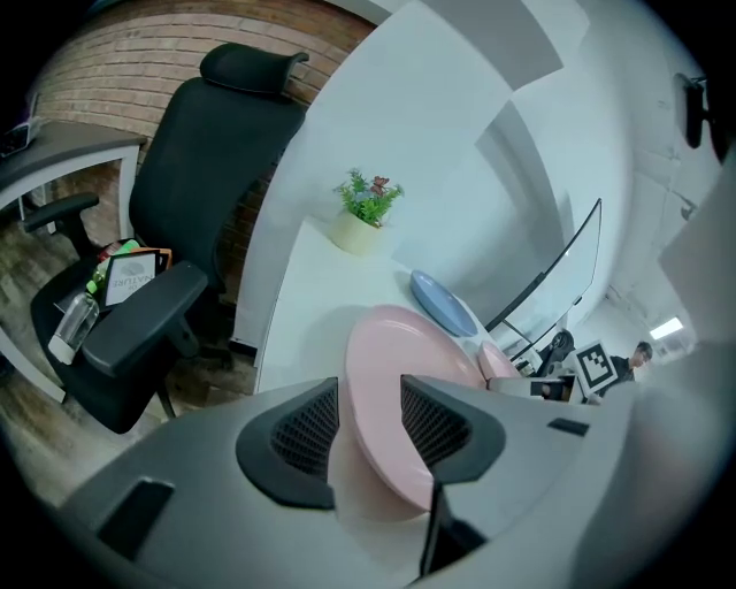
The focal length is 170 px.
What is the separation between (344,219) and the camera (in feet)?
1.183

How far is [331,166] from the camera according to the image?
376 millimetres

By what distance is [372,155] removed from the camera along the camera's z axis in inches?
14.79

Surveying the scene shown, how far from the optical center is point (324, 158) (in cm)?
36.1

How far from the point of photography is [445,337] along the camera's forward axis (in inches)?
10.65

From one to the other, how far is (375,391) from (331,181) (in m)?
0.471

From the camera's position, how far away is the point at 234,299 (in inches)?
30.76

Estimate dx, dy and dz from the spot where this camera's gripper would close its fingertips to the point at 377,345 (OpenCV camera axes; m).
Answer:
(-0.001, 0.007, 0.090)

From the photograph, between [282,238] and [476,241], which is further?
[476,241]

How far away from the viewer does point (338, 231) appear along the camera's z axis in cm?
37.1

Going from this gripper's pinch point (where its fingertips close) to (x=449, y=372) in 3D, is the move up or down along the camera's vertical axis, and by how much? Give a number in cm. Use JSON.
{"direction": "down", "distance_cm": 6.3}

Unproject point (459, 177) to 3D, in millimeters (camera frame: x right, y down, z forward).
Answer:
(370, -494, 608)

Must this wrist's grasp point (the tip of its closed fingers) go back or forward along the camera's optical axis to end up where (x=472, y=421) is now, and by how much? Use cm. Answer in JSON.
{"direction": "back", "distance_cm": 5.6}

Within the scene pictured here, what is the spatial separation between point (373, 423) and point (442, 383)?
78 mm

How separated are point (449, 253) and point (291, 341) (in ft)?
2.909

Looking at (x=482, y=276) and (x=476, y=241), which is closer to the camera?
(x=476, y=241)

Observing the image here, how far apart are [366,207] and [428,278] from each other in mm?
321

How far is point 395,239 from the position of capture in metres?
0.541

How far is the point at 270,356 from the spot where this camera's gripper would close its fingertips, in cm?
9.1

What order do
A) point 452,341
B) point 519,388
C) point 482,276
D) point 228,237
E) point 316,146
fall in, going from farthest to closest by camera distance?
point 482,276, point 228,237, point 316,146, point 452,341, point 519,388

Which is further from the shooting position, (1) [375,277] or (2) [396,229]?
(2) [396,229]

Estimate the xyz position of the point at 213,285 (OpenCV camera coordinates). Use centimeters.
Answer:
(-47.4, -2.6, 41.4)

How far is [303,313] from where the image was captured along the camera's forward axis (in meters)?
0.181

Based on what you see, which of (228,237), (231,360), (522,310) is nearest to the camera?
(228,237)

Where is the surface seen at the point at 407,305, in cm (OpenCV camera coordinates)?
(7.8, 2.4, 37.4)

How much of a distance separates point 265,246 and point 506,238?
1.209 meters

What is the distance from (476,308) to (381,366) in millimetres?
1328
